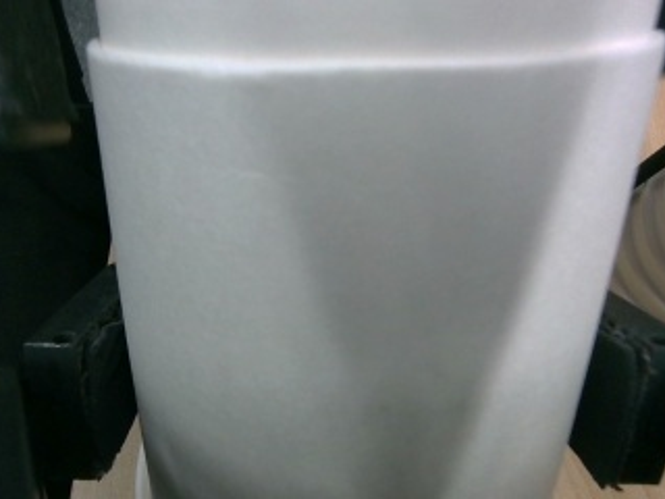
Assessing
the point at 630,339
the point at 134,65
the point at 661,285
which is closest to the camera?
the point at 134,65

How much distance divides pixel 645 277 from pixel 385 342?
17.7 centimetres

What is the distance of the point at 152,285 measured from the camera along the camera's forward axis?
0.054 meters

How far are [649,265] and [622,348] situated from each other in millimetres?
140

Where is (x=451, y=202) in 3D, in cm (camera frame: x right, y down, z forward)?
(1.2, -0.5, 4.6)

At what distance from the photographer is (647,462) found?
68 mm

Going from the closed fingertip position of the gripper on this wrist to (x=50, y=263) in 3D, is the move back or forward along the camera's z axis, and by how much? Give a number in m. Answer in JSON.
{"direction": "forward", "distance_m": 0.104}

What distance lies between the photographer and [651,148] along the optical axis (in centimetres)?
27.2

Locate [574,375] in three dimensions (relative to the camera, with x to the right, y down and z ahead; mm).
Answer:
(33, 17, 64)

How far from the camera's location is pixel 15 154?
0.753ft

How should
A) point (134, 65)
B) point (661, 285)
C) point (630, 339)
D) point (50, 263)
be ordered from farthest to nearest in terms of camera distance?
1. point (50, 263)
2. point (661, 285)
3. point (630, 339)
4. point (134, 65)

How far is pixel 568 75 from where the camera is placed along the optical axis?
4.4cm

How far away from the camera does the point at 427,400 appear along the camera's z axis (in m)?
0.055

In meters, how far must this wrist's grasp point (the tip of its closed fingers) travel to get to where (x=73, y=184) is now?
0.189

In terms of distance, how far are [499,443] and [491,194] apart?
0.035m

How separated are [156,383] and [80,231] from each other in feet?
0.660

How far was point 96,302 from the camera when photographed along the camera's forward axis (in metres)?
0.070

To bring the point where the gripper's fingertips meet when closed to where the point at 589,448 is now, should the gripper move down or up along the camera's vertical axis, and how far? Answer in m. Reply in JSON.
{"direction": "down", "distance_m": 0.025}

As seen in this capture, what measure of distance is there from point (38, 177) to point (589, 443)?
0.853 feet

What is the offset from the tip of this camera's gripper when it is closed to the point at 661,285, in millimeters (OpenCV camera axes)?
(124, 7, 67)

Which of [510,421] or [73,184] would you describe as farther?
[73,184]

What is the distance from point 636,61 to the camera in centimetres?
4.7

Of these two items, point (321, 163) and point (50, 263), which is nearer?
point (321, 163)

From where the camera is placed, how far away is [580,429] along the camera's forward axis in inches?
3.06

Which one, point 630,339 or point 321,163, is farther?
point 630,339

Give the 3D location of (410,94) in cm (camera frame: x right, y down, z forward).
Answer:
(0.7, -1.4, 4.1)
